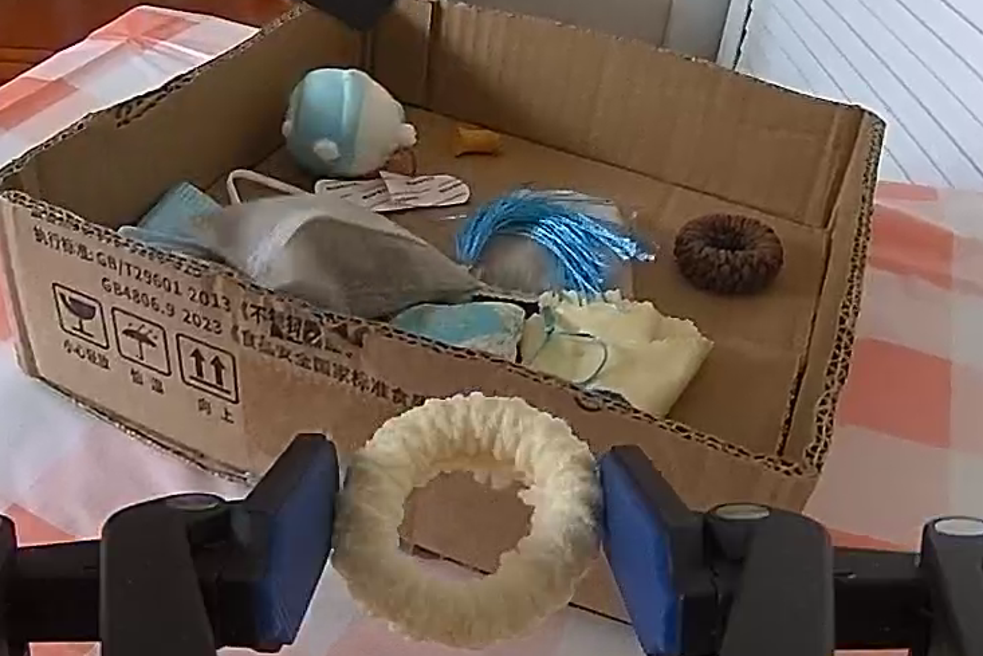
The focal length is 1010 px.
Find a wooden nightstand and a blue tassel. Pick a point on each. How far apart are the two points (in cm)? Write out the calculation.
Wooden nightstand: at (8, 11), depth ≈ 72.7 cm
Blue tassel: at (582, 247), depth ≈ 35.8 cm
Offset across the image ≈ 44.8 cm
Depth offset = 72.7 - 35.8 = 36.9 cm
Total distance = √(offset across the image² + depth offset²) = √(44.8² + 36.9²) = 58.0 cm
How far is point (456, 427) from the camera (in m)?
0.151
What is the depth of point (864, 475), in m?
0.326
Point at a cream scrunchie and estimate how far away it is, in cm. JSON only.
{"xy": [500, 440], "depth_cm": 14.9}
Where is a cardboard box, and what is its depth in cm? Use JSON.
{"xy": [203, 362], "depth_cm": 27.7}
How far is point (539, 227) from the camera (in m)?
0.369
